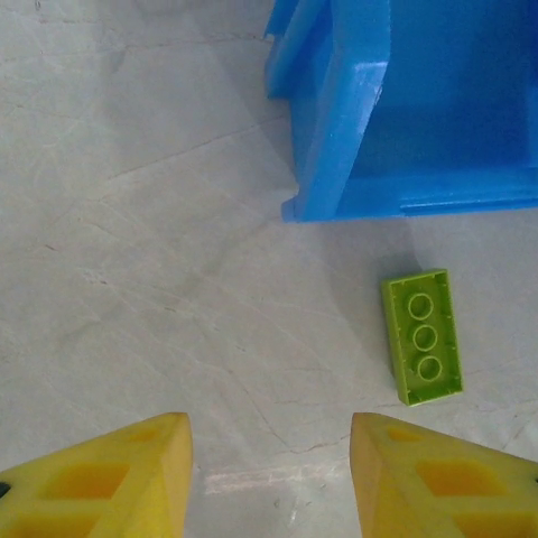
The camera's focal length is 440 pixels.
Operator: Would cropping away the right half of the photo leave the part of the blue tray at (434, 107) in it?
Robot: no
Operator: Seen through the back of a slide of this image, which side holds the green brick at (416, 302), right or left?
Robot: left
